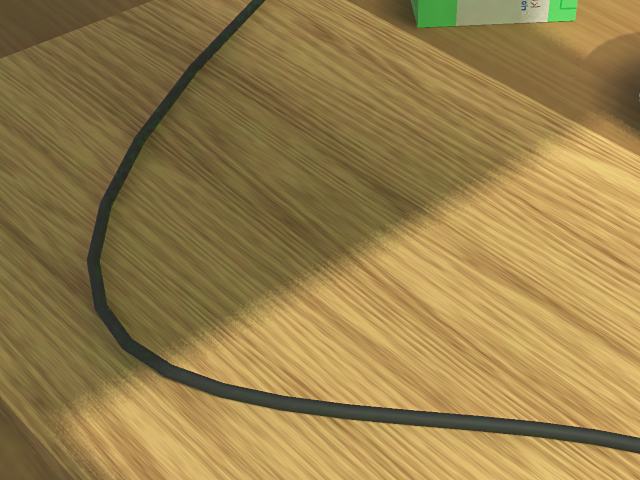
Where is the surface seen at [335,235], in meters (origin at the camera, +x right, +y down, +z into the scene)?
(0.005, -0.002, 0.428)

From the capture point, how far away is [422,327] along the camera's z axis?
391 millimetres

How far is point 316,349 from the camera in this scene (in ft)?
1.260

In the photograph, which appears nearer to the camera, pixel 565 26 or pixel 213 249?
pixel 213 249

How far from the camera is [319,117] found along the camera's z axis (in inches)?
19.16

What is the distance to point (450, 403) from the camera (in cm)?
36.5

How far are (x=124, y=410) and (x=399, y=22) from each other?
0.868 feet

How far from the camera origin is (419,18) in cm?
55.5

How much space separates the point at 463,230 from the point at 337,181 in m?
0.052

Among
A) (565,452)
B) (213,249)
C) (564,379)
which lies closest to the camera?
(565,452)

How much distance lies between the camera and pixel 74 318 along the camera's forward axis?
1.303 feet

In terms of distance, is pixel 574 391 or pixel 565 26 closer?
pixel 574 391

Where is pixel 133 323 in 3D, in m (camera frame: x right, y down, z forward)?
(-0.059, 0.026, 0.395)

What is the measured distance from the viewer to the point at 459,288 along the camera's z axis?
406 mm

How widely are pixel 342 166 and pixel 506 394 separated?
12.7 centimetres

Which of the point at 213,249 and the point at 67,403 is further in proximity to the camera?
the point at 213,249

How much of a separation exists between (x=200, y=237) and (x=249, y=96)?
92 mm

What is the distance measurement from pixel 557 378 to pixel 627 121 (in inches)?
6.36

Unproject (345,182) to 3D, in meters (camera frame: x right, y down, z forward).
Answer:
(0.009, -0.021, 0.452)

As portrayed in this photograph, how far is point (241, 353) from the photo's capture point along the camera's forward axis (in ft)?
1.258

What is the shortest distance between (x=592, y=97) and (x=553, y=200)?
0.288 feet

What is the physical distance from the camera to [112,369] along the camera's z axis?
0.379 m

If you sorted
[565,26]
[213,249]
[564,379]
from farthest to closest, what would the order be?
1. [565,26]
2. [213,249]
3. [564,379]
